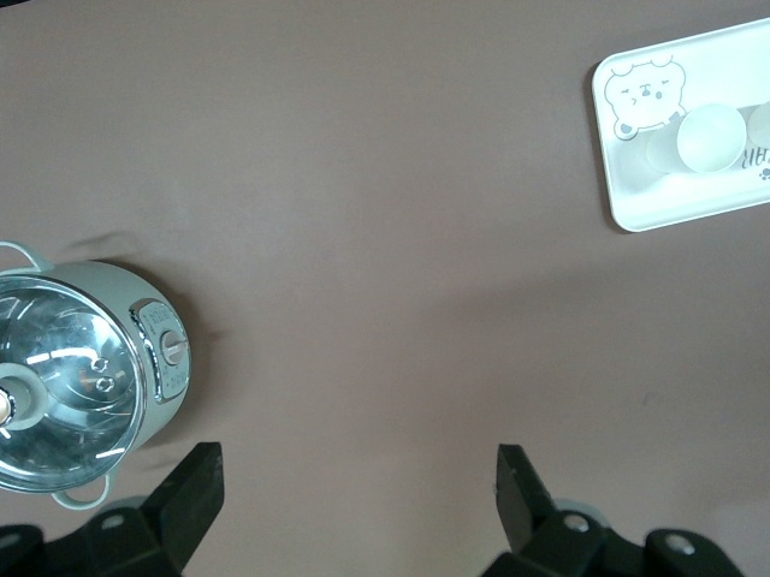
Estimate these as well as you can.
Input: I'm curious how wide the cup at (704, 141) is. I need it in cm.
Output: 6.9
